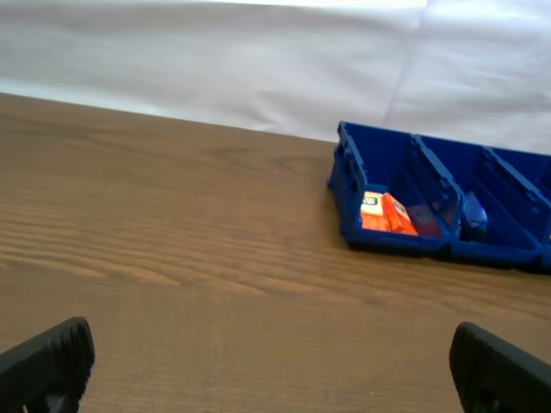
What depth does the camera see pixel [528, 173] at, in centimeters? 50.8 cm or so.
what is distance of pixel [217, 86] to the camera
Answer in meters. It's 0.563 m away.
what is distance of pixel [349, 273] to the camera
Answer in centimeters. Maybe 36.2 cm.
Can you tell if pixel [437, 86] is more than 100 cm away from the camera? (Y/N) N
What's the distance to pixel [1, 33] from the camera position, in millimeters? Maybe 516 mm.
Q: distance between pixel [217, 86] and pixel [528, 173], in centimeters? Approximately 45.4 cm.
